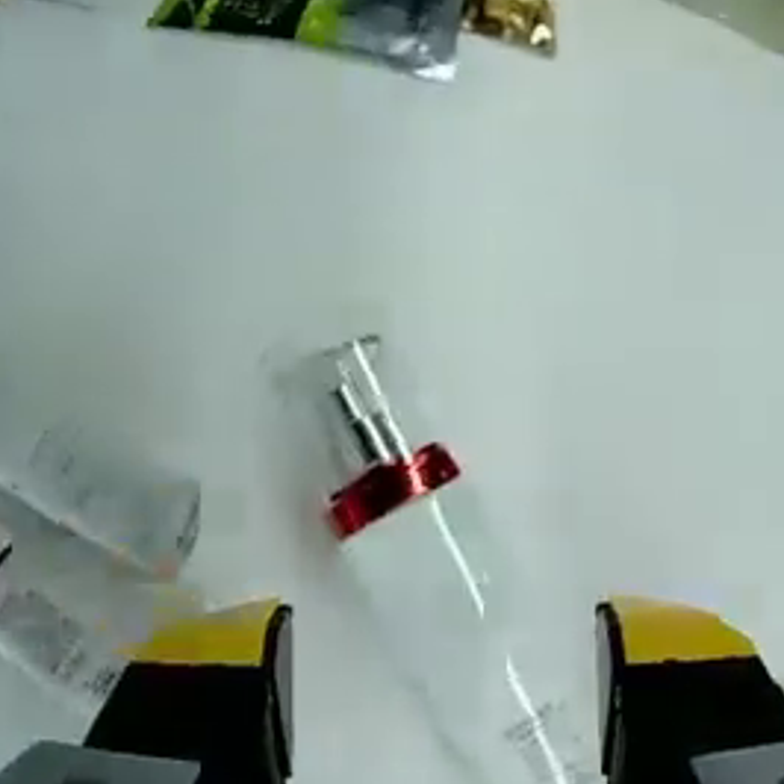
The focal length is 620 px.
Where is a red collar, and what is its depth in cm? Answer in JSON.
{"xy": [390, 490], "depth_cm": 16.2}
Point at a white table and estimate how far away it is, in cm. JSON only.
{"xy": [758, 257], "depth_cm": 30.0}
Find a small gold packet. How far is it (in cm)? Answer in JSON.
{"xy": [508, 13], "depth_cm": 33.0}
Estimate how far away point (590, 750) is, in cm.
17.7
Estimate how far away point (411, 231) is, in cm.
24.5
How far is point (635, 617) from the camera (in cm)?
9.2
